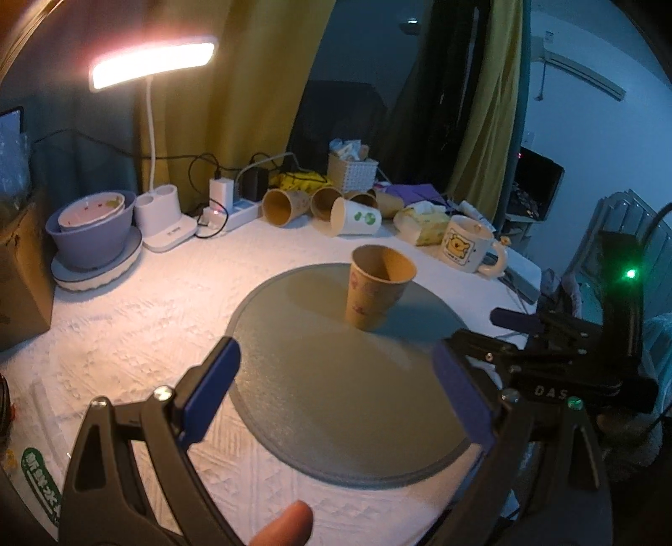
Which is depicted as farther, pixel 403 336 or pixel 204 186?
pixel 204 186

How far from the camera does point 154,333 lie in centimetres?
22.7

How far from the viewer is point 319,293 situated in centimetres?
33.7

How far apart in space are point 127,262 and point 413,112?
1.302 metres

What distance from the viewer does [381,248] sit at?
301 mm

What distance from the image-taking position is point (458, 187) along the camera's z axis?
109.1cm

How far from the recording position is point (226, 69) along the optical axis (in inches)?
12.56

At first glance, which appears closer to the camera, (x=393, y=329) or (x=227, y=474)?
(x=227, y=474)

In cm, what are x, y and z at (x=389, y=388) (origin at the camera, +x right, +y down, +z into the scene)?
(5.6, 11.6, 23.5)

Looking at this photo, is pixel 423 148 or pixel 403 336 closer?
pixel 403 336

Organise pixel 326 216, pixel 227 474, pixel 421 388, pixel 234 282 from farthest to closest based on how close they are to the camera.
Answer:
pixel 326 216, pixel 234 282, pixel 421 388, pixel 227 474

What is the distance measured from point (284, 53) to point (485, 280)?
585 millimetres

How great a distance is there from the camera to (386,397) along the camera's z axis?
0.738 ft

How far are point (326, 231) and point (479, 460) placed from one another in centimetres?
44.8

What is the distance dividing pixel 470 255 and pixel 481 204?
85.2 cm

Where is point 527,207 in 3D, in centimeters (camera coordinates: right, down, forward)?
(131.3, -44.0, 134.3)

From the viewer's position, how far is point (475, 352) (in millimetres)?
157

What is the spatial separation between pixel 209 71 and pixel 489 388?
54.0cm

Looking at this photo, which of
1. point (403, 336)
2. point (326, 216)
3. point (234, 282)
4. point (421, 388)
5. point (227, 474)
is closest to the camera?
point (227, 474)

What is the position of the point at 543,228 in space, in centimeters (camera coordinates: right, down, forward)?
(174.9, -36.9, 159.8)

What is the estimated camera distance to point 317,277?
0.367 m

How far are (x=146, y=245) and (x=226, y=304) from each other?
0.202 meters

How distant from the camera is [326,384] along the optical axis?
22.9 centimetres
